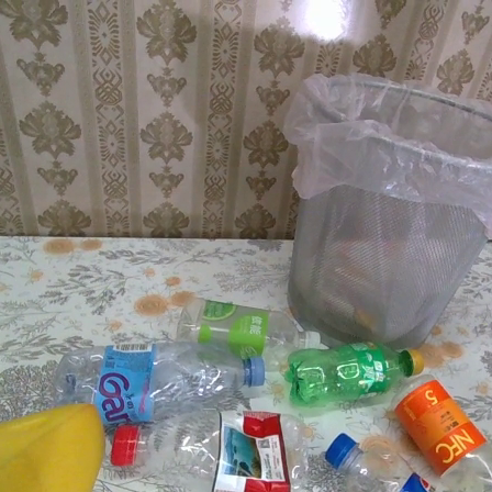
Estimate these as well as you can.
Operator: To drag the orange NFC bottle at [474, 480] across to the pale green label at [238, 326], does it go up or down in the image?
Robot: up
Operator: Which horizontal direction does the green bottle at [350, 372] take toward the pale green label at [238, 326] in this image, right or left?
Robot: left
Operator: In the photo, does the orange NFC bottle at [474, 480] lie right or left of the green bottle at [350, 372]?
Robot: right
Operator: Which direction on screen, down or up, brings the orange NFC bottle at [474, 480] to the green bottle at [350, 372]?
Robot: up
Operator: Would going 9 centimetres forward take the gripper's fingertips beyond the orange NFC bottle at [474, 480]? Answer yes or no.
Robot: no
